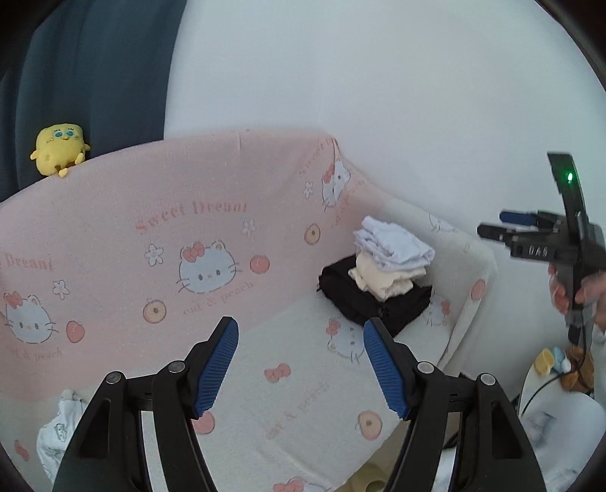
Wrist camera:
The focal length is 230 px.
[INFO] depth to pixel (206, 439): 12.0 inches
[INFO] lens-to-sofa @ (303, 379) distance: 17.8 inches
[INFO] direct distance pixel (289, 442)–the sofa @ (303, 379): 5.9 inches
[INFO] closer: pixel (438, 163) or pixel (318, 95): pixel (438, 163)
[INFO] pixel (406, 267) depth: 19.7 inches
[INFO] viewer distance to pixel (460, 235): 22.7 inches
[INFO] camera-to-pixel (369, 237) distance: 21.8 inches
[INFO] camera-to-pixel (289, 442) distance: 12.9 inches
